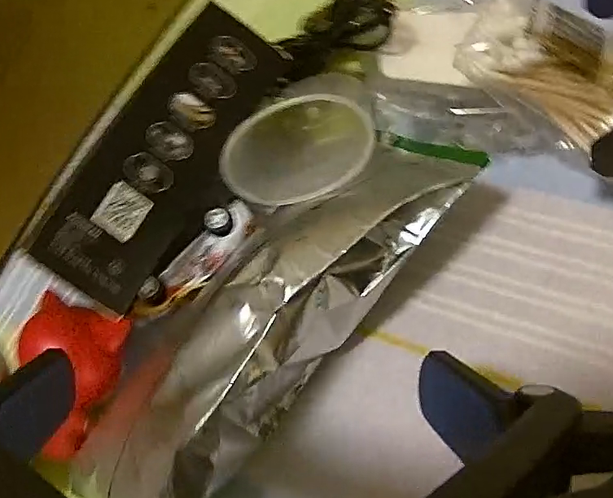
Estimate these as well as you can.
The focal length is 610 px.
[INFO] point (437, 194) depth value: 19 centimetres.
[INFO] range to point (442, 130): 23 centimetres.
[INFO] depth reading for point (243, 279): 19 centimetres.
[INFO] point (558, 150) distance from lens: 23 centimetres.
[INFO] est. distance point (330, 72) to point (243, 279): 10 centimetres.
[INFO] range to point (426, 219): 19 centimetres.
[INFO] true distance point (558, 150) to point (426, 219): 8 centimetres.
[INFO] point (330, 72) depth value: 24 centimetres.
